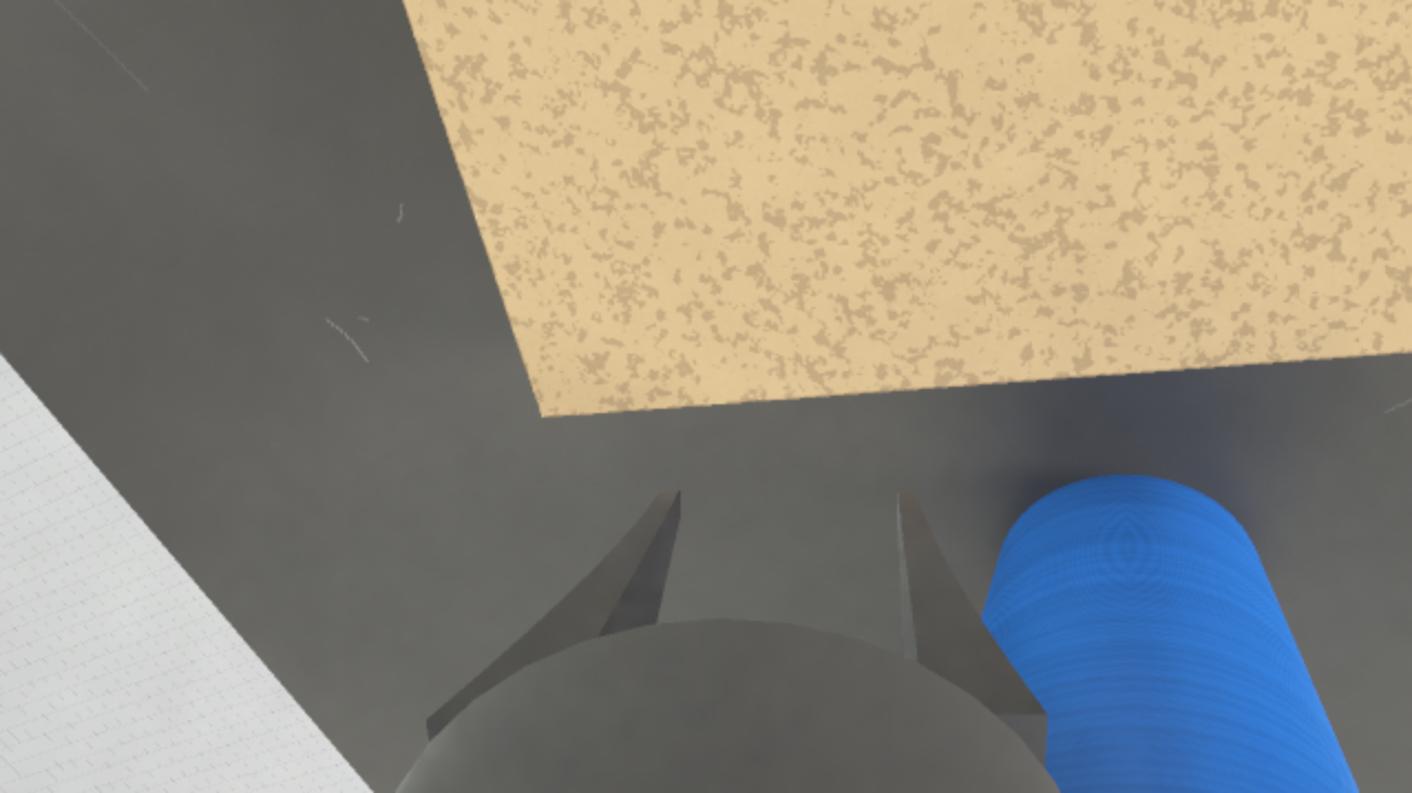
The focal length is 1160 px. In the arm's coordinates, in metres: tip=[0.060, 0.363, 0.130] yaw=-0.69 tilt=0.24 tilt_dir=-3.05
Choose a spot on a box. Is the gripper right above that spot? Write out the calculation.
Box: pixel (918, 65)
Going straight down, the gripper lands at: (853, 328)
Gap right in the picture ≈ 0.014 m
Gap up in the picture ≈ 0.057 m
Picture right, in the arm's axes = (cos(yaw), sin(yaw)) = (cos(-0.69), sin(-0.69)) = (0.771, -0.637)
Picture up, in the arm's axes = (-sin(yaw), cos(yaw)) = (0.637, 0.771)
Move = gap right × picture right + gap up × picture up = 0.014 × (0.771, -0.637) + 0.057 × (0.637, 0.771) = (0.047, 0.035) m
Target = tip + move = (0.060, 0.363) + (0.047, 0.035) = (0.107, 0.398) m
Length of the move = √(0.047² + 0.035²) = 0.059 m
Lined up (within 0.02 m)? 0.059 ≥ 0.02, so no
